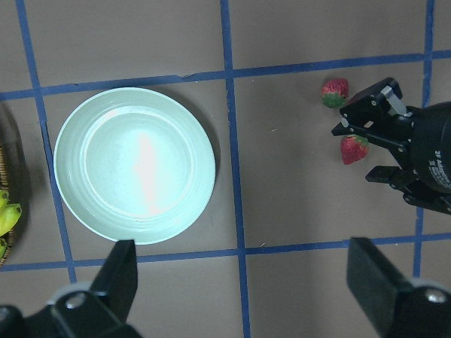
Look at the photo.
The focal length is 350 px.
Reaching the strawberry at [334, 90] means the fingers travel 12 cm right, 7 cm up and 27 cm forward.
I need to move sideways to line up with the plate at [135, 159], and the move is 12 cm left.
For the fingertips to be even with the plate, the arm must advance 29 cm.
